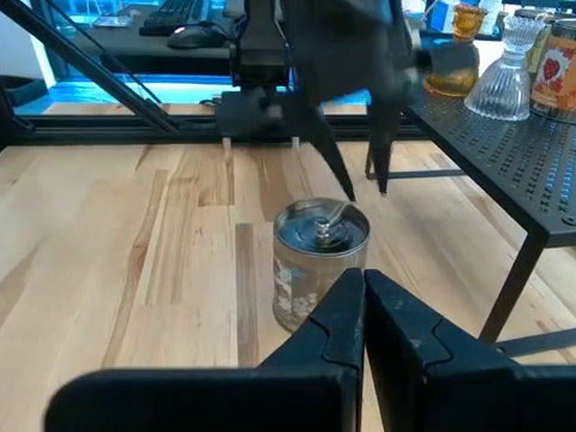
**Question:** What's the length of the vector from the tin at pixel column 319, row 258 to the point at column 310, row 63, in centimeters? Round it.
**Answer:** 13 centimeters

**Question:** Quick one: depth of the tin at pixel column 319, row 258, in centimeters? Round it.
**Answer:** 27 centimeters

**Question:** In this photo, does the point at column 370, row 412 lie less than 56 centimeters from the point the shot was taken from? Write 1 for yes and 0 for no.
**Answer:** 1

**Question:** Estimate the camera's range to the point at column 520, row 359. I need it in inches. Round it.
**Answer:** 12 inches

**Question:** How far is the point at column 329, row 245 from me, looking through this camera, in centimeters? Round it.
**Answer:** 28 centimeters

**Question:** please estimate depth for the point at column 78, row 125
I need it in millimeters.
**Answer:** 638 millimeters

